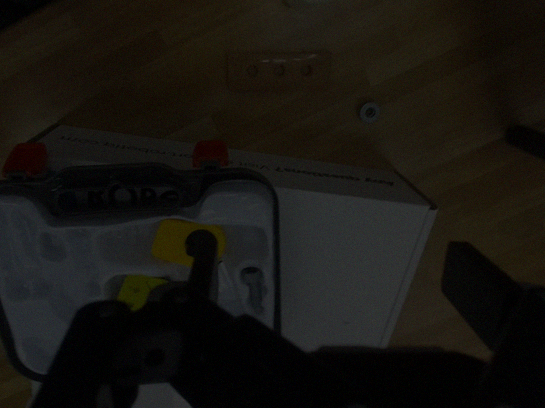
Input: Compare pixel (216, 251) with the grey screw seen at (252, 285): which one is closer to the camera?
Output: pixel (216, 251)
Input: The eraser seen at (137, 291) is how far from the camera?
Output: 0.389 m
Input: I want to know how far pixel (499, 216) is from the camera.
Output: 0.576 m
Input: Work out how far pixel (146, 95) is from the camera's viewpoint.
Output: 0.462 m
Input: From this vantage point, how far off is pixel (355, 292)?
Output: 0.477 m
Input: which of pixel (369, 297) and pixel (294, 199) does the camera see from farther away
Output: pixel (369, 297)
